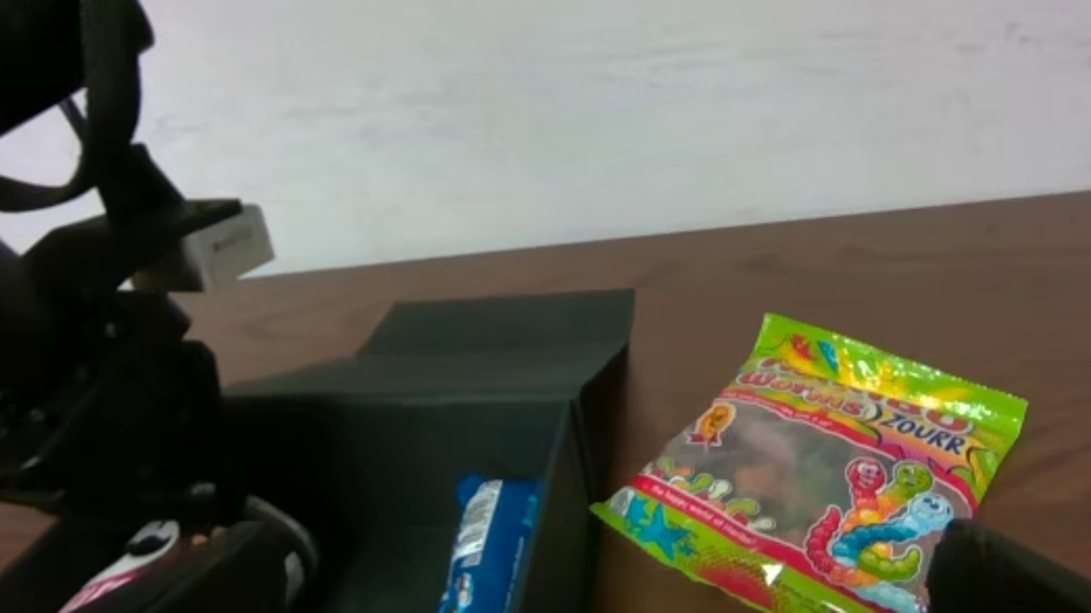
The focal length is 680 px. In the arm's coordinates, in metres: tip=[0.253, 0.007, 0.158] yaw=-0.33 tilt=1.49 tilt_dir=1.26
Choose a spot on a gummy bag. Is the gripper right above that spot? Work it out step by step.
Gummy bag: at (795, 499)
Going straight down, the gripper lands: below the image
Error right in the image ≈ 0.063 m
Error up in the image ≈ 0.150 m
Image right, in the arm's axes = (cos(yaw), sin(yaw)) = (cos(-0.33), sin(-0.33)) = (0.946, -0.324)
Image up, in the arm's axes = (-sin(yaw), cos(yaw)) = (0.324, 0.946)
Move = error right · image right + error up · image up = 0.063 · (0.946, -0.324) + 0.150 · (0.324, 0.946) = (0.108, 0.121) m
New position = tip + move = (0.253, 0.007) + (0.108, 0.121) = (0.361, 0.128) m
Distance to move = √(0.108² + 0.121²) = 0.162 m
Lined up (within 0.02 m)? 0.162 ≥ 0.02, so no
